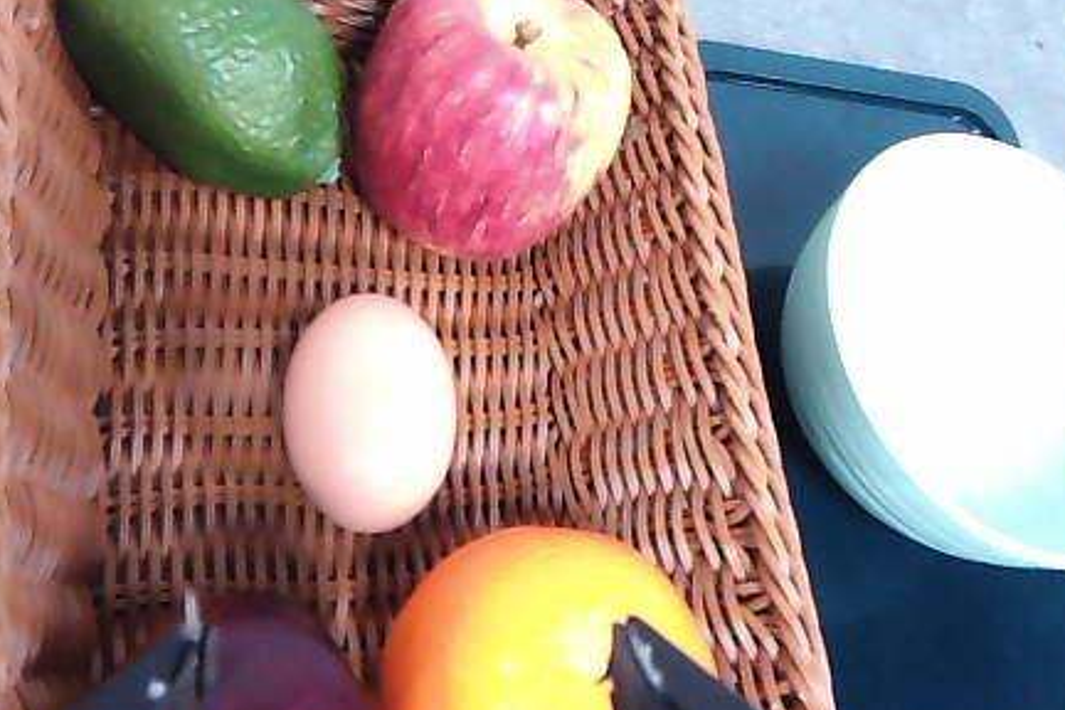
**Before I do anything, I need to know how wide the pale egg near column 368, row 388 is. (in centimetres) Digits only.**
4.2

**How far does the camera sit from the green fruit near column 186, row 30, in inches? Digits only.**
10.5

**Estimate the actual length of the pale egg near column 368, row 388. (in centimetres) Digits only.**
5.9

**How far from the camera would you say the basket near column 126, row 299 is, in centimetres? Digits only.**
29.5

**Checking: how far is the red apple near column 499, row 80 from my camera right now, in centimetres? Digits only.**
27.1

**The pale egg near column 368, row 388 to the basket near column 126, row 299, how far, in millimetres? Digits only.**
74

